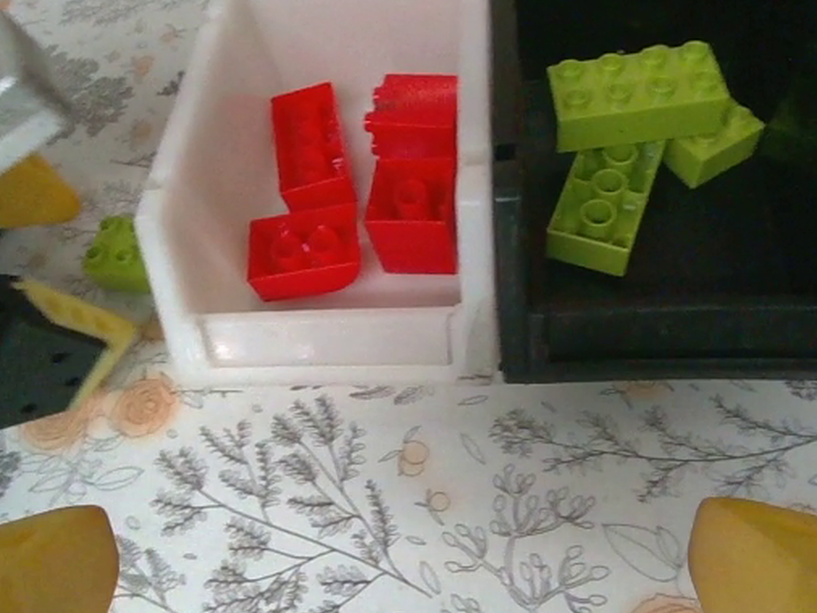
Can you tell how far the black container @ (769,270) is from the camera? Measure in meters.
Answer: Depth: 0.244 meters.
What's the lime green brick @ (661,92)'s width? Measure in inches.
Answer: I'd put it at 1.4 inches.
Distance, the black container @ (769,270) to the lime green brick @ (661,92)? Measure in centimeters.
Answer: Approximately 8.1 centimeters.
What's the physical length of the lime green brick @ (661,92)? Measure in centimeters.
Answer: I'd guess 6.4 centimeters.
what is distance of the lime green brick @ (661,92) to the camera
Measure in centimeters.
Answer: 23.8 centimeters.
